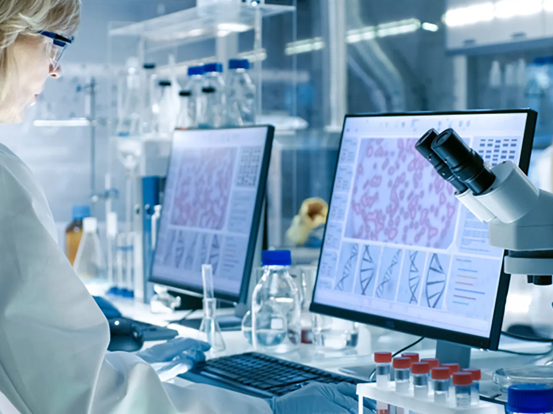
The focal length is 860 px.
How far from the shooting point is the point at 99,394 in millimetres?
989

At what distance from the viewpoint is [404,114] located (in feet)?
4.77

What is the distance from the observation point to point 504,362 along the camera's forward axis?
5.09 ft

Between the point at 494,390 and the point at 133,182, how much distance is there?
2.09 metres

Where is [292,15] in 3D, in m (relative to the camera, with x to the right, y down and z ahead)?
(0.08, -1.01, 4.57)

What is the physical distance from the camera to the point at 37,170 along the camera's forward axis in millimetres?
5164

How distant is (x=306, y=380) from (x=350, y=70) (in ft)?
13.8

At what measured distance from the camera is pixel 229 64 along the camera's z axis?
2.41 m

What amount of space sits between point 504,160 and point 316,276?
53cm

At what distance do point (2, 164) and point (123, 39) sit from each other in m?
3.53

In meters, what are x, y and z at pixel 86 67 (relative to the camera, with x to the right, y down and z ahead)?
(-1.16, -0.85, 5.22)

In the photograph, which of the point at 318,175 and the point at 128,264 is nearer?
the point at 128,264

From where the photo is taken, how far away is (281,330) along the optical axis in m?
1.76

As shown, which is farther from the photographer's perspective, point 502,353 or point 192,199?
point 192,199

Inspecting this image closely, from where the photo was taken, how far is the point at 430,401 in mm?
984

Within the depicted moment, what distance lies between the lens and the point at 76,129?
5258mm

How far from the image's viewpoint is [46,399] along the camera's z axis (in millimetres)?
955

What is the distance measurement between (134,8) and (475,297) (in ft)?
15.8

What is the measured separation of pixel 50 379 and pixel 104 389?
7 centimetres

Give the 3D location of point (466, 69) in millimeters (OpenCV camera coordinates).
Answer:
(1117, -808, 5118)

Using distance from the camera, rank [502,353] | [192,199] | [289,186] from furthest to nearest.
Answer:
[289,186] > [192,199] > [502,353]

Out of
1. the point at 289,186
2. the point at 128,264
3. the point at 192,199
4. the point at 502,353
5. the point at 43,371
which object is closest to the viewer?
the point at 43,371
